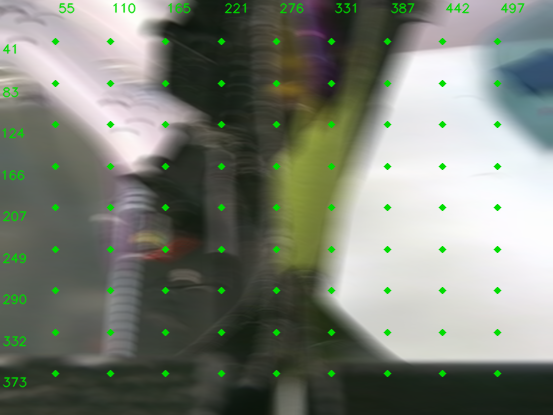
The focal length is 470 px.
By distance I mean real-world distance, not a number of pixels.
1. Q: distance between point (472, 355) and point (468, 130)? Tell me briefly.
Around 31.6 centimeters.
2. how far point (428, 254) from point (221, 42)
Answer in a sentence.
I get 37.9 centimeters.
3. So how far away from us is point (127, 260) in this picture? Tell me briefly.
Approximately 58.6 centimeters.
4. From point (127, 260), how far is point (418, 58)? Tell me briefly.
roughly 52.5 centimeters
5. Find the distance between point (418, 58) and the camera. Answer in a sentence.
Its depth is about 73.1 centimeters.
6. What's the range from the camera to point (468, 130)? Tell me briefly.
Roughly 64.9 centimeters.
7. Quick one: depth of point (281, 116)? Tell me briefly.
Depth: 16.2 centimeters.
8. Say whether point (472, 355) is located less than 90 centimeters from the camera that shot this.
Yep
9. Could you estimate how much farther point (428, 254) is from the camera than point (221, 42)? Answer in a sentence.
It's 26.9 centimeters farther away.
